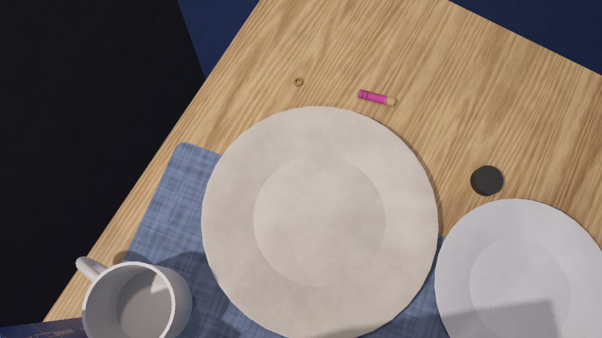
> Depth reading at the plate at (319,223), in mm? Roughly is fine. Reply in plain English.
I'd estimate 508mm.
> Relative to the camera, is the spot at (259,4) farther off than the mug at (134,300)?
yes
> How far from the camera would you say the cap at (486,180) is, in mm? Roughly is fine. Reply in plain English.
The depth is 521mm.
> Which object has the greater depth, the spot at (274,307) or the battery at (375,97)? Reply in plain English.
I think the battery at (375,97).
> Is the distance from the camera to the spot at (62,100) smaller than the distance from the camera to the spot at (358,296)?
no
